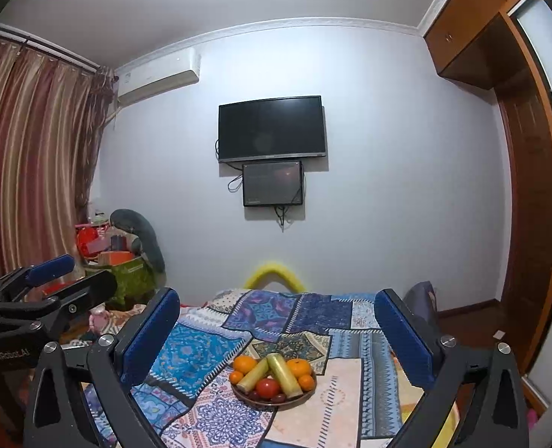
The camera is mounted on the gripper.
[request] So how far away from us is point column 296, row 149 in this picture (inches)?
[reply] 57.1 inches.
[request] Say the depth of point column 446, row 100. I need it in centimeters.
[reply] 130.4 centimeters.
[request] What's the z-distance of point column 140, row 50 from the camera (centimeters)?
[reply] 147.7 centimeters.
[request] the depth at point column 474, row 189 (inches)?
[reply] 52.8 inches.
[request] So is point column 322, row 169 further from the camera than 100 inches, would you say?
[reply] No.
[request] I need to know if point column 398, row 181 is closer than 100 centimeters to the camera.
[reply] No.
